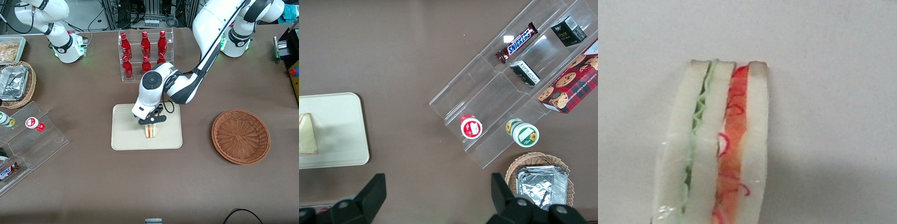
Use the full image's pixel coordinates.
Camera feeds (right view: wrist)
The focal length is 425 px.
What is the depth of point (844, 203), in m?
0.27
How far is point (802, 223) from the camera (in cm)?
27.3
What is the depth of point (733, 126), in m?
0.20
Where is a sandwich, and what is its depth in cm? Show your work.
Pixel: (708, 187)
Endpoints: (653, 201), (760, 211)
Span in the image = sqrt((760 - 653)^2 + (211 - 201)^2) = 107 px
Physical span: about 4.9 cm
Depth = focal length * physical span / span in the image = 425 * 4.9 / 107 = 19.5 cm
